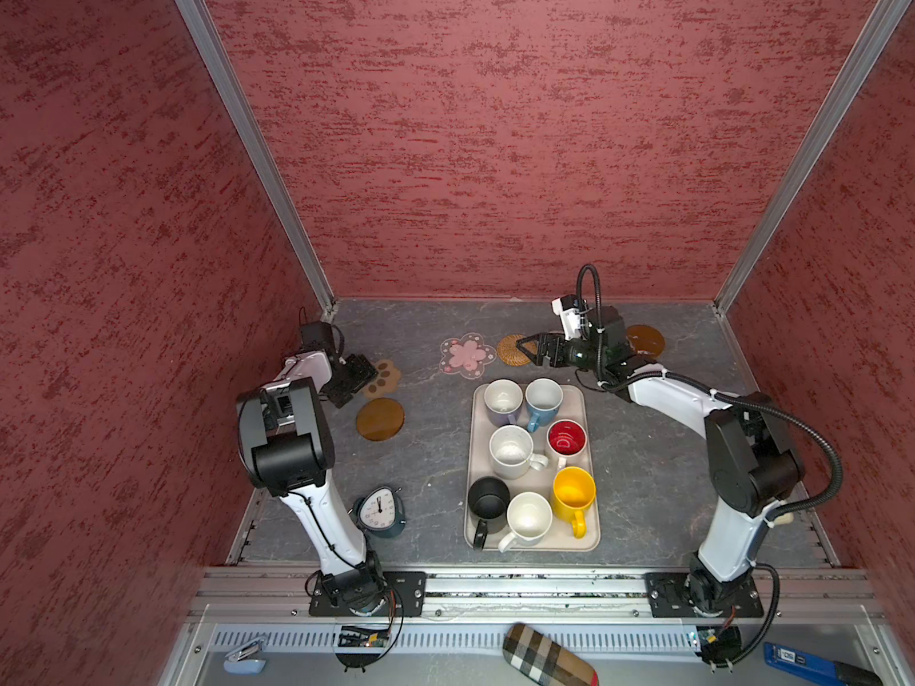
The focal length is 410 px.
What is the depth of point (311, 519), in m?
0.577
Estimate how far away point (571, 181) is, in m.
0.965
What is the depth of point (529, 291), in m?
1.248
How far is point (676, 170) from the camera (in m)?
0.947
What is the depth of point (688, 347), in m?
1.134
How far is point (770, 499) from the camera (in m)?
0.536
